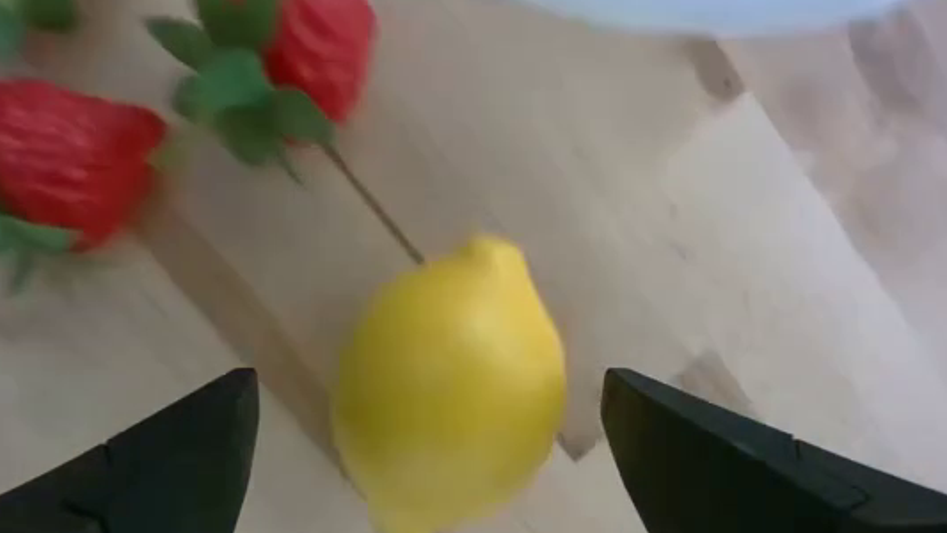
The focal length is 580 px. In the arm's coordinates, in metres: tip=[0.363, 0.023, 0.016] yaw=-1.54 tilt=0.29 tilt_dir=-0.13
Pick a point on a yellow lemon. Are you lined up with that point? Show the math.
Yellow lemon: pixel (450, 397)
Where the gripper would land: (450, 394)
Error right in the picture ≈ 0.000 m
Error up in the picture ≈ 0.000 m
Picture right, in the arm's axes = (cos(yaw), sin(yaw)) = (cos(-1.54), sin(-1.54)) = (0.031, -1.000)
Picture up, in the arm's axes = (-sin(yaw), cos(yaw)) = (1.000, 0.031)
Move = error right · picture right + error up · picture up = 0.000 · (0.031, -1.000) + 0.000 · (1.000, 0.031) = (0.000, 0.000) m
Goal = tip + move = (0.363, 0.023) + (0.000, 0.000) = (0.363, 0.023) m
Length of the move = √(0.000² + 0.000²) = 0.000 m
Lined up (within 0.02 m)? 0.000 < 0.02, so yes
